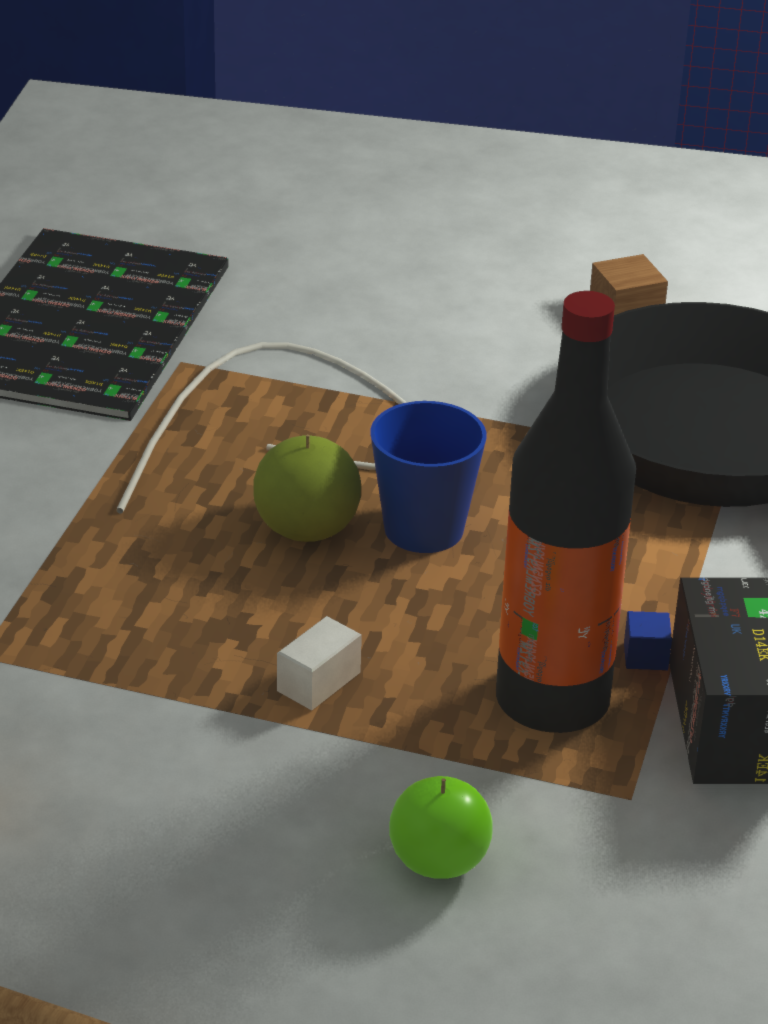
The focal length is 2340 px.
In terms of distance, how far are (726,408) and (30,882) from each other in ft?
2.319

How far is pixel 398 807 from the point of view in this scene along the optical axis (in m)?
1.395

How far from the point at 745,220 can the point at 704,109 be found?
823 millimetres

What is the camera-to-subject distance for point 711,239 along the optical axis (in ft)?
6.715

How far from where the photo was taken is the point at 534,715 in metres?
1.515

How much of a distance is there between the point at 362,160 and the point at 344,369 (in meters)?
0.353

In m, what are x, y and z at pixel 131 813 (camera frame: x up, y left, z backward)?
(-0.186, 0.156, -1.449)

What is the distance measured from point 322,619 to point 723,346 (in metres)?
0.492

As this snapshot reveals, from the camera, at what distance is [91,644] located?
5.179ft

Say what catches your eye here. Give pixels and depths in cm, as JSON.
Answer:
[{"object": "bottle", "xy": [567, 538], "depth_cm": 142.7}, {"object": "book", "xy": [97, 320], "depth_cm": 189.4}]

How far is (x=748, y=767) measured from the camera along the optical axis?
147.6cm

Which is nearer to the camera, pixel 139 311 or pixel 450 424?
pixel 450 424

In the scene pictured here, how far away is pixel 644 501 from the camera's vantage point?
172.9 cm

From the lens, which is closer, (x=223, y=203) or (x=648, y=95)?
(x=223, y=203)

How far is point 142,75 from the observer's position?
2.715 meters

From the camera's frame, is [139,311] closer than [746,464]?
No

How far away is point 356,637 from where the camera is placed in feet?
5.048

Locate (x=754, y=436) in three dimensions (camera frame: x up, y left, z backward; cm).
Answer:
(5.8, -28.4, -179.4)
